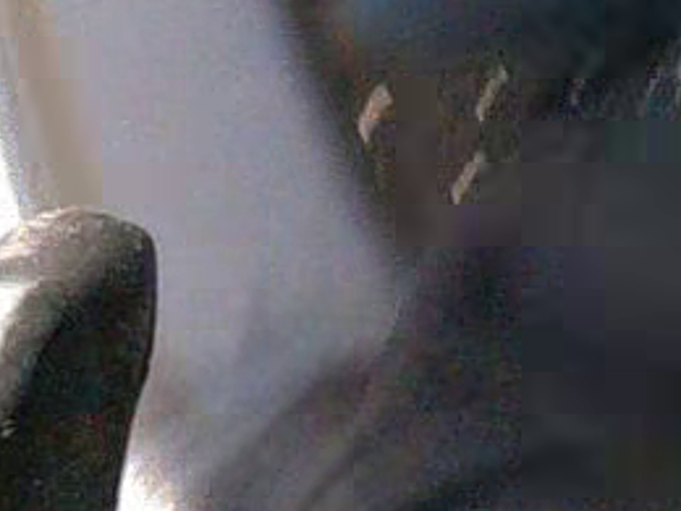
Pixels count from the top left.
Q: So which is further, the spot at (92,184) or the spot at (51,410)?
A: The spot at (92,184) is farther.
Q: How much more depth does the spot at (77,11) have than the spot at (106,509) (cm)? No need to be exact.
A: It's 11 centimetres farther away.
Q: what depth is the spot at (61,161) at
(Unit: cm) No need to be exact.
A: It's 19 centimetres away.
